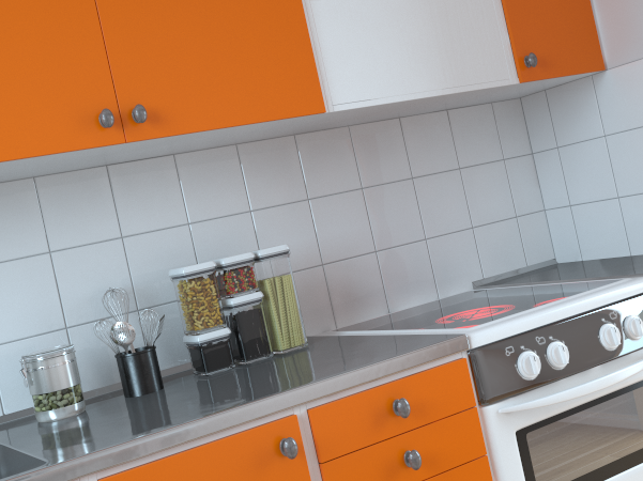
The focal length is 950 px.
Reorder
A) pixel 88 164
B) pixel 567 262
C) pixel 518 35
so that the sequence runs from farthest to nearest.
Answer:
1. pixel 567 262
2. pixel 518 35
3. pixel 88 164

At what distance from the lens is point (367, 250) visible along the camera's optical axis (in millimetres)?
2731

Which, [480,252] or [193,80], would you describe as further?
[480,252]

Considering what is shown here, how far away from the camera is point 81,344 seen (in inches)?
89.0

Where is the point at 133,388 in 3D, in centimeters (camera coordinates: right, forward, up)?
(-42, 211, -33)

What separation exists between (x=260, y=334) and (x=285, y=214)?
43cm

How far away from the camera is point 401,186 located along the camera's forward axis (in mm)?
2820

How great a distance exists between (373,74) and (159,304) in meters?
0.79

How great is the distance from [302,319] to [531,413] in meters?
0.59

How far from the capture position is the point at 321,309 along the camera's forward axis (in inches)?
104

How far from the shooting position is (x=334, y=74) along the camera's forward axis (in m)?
2.31

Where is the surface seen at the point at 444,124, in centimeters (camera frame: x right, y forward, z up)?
(38, 293, 36)

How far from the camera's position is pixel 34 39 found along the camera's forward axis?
6.25ft

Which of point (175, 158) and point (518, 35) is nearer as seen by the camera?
point (175, 158)

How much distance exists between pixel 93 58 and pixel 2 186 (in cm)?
44

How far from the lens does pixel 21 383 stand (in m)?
2.18

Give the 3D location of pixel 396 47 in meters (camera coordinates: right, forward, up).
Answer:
(0.19, 2.41, 0.49)

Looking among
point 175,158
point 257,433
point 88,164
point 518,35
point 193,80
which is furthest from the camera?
point 518,35

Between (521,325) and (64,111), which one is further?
(521,325)

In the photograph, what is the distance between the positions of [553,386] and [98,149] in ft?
3.69

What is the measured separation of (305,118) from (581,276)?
2.95 ft

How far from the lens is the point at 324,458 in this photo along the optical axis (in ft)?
5.94

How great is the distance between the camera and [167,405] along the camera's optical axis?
74.8 inches
